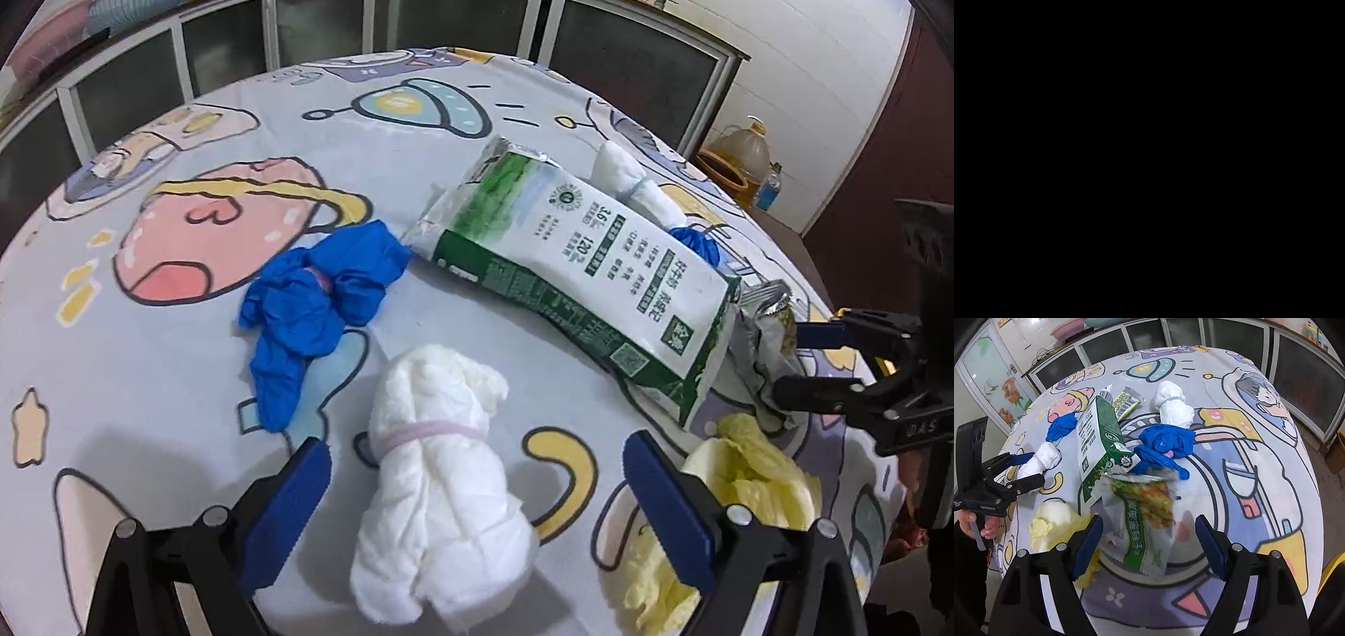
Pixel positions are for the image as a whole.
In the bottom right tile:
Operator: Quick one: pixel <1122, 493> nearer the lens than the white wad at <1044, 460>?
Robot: yes
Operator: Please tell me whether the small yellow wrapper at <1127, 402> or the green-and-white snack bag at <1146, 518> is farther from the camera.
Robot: the small yellow wrapper
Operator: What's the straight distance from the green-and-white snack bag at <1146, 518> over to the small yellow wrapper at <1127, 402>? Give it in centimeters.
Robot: 17 centimeters
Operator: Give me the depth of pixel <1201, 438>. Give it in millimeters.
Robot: 171 millimeters
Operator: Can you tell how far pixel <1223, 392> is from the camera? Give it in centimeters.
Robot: 21 centimeters
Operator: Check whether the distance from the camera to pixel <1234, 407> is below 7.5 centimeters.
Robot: no
